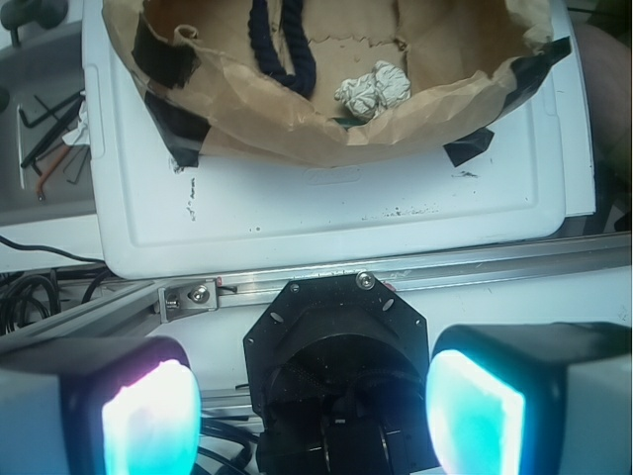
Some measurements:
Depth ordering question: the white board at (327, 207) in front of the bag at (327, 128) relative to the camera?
No
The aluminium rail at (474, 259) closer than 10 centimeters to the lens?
No
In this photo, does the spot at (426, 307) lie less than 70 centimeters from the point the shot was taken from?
Yes
